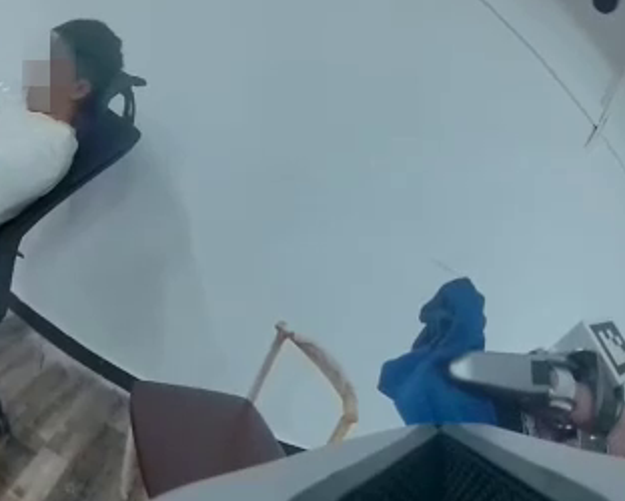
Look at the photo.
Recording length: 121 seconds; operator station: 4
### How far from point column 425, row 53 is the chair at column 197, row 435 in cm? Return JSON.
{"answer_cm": 144.6}

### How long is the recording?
121 seconds

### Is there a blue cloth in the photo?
Yes, there is a blue cloth in the photo.

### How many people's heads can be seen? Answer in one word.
One

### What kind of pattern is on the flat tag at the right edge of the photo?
Black and white blocks

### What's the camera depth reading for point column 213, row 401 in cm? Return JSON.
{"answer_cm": 82.6}

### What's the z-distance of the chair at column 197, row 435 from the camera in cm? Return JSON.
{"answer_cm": 68.4}

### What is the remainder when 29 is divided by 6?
The remainder is 5.

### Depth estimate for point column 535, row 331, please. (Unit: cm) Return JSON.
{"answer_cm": 114.5}

